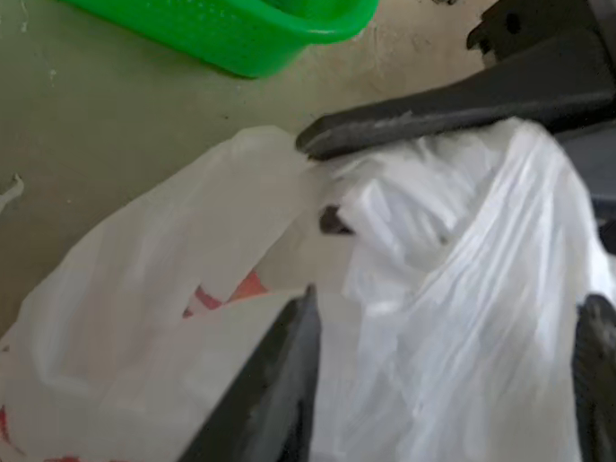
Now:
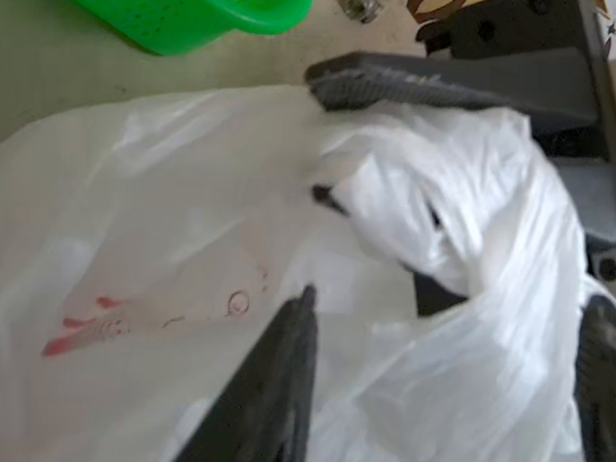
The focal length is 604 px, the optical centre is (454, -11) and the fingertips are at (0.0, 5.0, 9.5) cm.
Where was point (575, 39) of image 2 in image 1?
[579, 14]
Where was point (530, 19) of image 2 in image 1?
[540, 3]
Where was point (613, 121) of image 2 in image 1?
out of view
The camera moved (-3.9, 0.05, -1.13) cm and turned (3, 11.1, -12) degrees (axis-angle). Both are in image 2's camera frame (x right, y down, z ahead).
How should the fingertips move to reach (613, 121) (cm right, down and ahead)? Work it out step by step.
In image 1: out of view, so can't triangulate
Depth by eye: about 17.6 cm
Right of the camera: about 4.6 cm
Down from the camera: about 3.6 cm
From the fingertips = (right, down, depth) - fingertips = (4.6, 3.6, 17.6) - (0.0, 5.0, 9.5) = (4.6, -1.4, 8.1) cm
Between the fingers? no
